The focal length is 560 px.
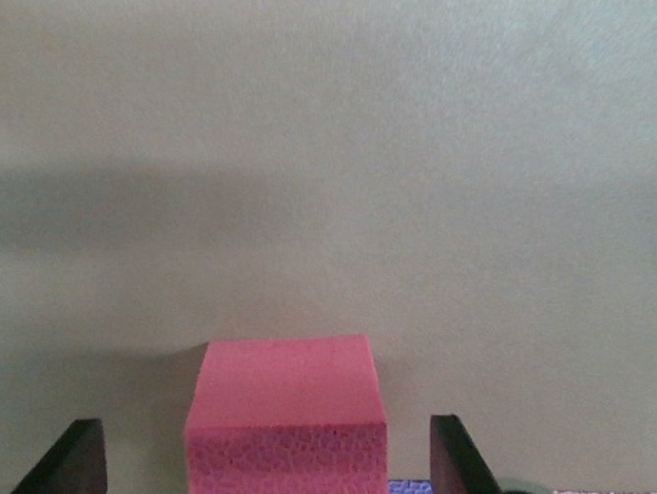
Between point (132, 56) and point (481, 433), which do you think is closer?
point (132, 56)

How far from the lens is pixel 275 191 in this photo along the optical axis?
19.7 cm

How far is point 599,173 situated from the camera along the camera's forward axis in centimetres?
20.0

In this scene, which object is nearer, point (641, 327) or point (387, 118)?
point (387, 118)

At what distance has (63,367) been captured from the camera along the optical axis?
0.213m

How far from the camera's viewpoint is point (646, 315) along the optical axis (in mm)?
216

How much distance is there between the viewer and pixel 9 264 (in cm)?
20.1

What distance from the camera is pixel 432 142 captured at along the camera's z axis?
0.194m

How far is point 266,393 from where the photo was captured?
0.576 feet

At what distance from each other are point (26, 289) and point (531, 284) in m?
0.190

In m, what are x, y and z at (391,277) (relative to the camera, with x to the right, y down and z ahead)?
(0.023, 0.011, 0.207)

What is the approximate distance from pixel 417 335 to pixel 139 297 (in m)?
0.106

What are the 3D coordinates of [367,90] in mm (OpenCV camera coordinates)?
(13, -54, 189)

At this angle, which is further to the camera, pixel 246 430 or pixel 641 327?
pixel 641 327

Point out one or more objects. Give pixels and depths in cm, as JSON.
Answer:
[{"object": "pink-red block", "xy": [285, 458], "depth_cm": 16.0}]

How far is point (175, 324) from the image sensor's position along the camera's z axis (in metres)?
0.210

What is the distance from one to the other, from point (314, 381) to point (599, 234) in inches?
4.60

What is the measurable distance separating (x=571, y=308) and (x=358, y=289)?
8.1 cm
